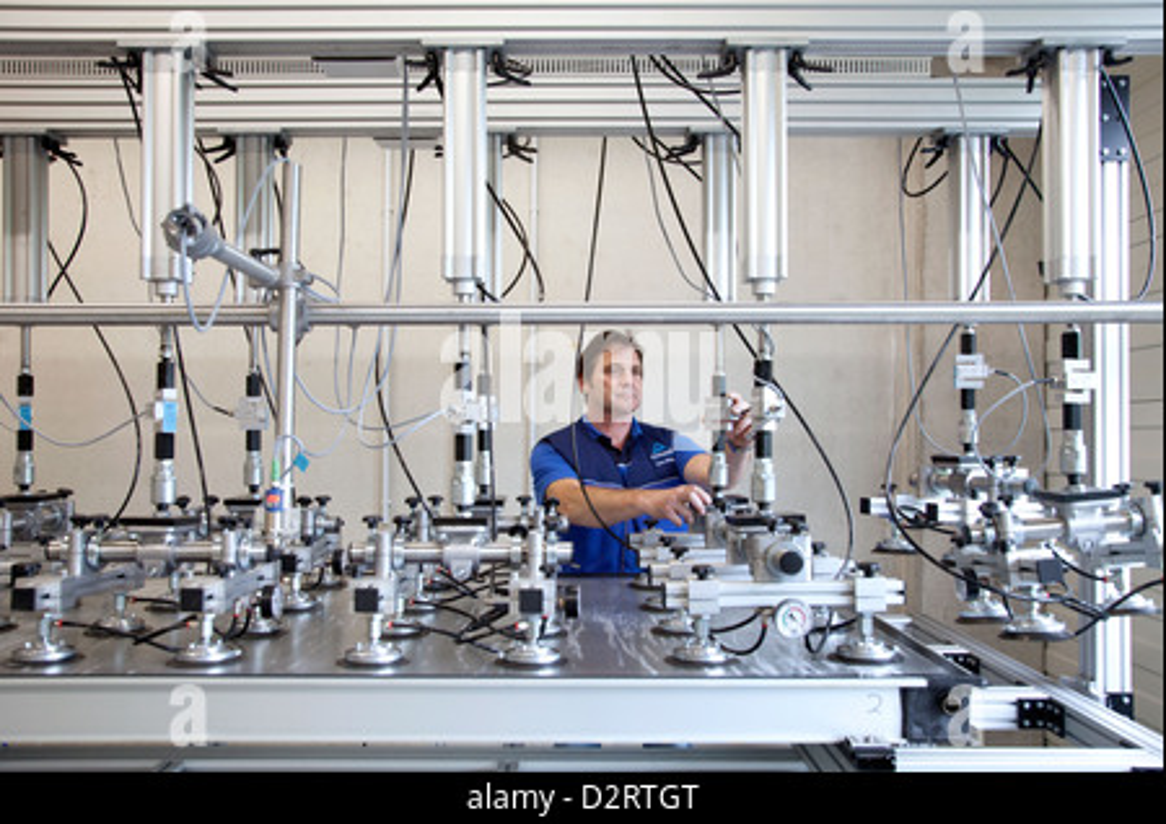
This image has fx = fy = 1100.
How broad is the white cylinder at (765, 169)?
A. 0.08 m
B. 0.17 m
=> A. 0.08 m
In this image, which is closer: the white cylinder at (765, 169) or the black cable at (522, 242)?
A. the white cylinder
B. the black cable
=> A. the white cylinder
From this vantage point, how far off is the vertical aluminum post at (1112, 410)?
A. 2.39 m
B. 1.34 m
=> A. 2.39 m
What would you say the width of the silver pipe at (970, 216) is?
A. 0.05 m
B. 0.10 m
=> B. 0.10 m
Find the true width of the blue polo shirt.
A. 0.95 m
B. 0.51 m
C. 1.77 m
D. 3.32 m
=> B. 0.51 m
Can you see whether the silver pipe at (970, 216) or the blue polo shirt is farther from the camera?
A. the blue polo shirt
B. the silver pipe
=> A. the blue polo shirt
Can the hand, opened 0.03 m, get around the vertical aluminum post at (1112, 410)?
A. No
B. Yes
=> A. No
